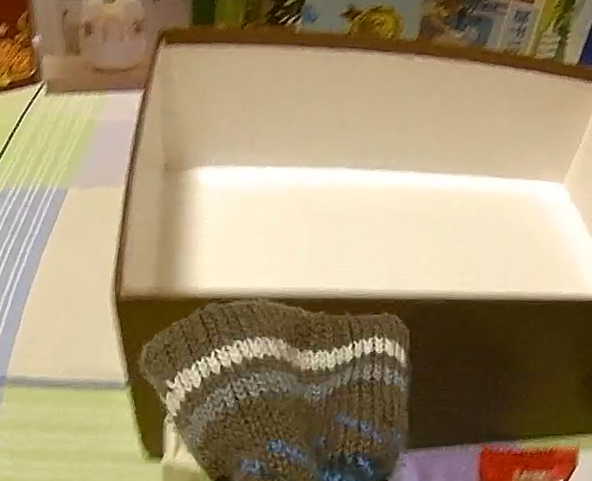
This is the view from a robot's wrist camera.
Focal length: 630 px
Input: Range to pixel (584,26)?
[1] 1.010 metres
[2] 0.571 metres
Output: [2]
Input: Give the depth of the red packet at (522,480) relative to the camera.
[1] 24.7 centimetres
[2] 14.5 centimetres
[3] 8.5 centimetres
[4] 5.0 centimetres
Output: [1]
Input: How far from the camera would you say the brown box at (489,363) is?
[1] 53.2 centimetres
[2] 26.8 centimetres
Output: [2]
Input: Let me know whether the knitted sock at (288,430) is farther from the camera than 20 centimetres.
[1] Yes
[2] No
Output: [2]
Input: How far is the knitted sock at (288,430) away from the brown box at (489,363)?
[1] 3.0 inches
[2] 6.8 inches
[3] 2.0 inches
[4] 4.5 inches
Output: [2]
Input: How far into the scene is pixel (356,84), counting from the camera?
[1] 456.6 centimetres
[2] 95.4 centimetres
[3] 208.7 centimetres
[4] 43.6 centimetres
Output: [4]
